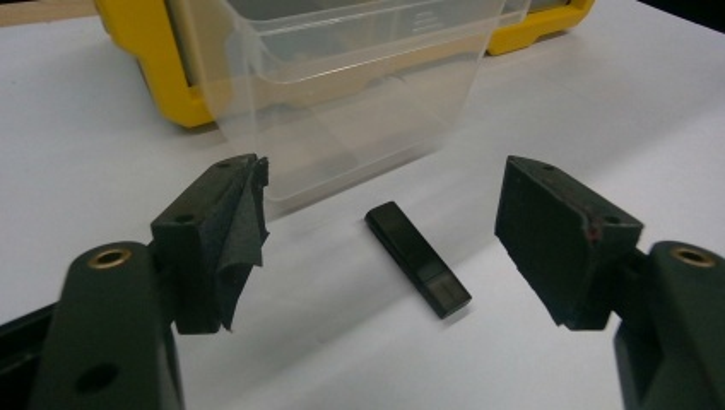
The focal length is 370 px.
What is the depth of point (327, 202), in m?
0.194
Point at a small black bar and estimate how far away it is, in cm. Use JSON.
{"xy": [421, 263], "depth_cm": 16.5}
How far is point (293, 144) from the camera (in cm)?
14.3
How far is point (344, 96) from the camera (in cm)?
14.1
